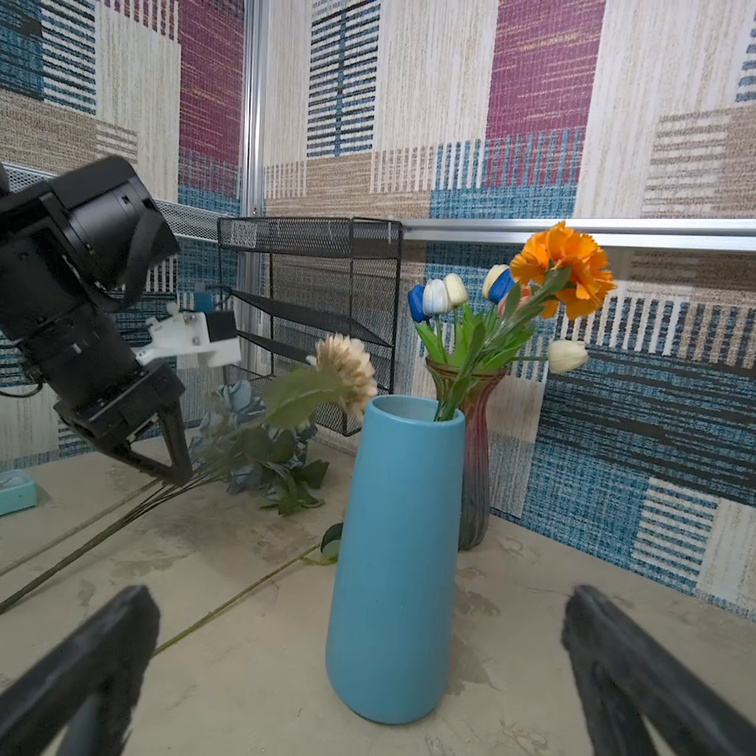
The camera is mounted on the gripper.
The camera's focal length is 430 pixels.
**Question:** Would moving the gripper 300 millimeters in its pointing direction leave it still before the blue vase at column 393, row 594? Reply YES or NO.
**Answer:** NO

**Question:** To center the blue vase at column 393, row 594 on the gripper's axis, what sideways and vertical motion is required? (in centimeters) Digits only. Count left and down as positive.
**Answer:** [-2.6, 17.2]

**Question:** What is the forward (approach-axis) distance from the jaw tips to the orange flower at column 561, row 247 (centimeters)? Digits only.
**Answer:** 26.2

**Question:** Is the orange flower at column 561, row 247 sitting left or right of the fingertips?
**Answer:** right

